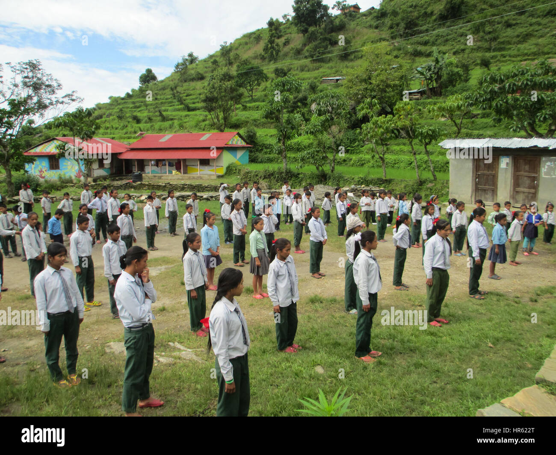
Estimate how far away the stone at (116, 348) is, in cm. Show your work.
Opposite edges: (104, 348), (125, 348)
True size ≈ 30.9 cm
Size in the image = 125 - 104 = 21 px
Focal length ≈ 390 px
Depth = focal length * true size / size in the image = 390 * 30.9 / 21 = 573.9 cm
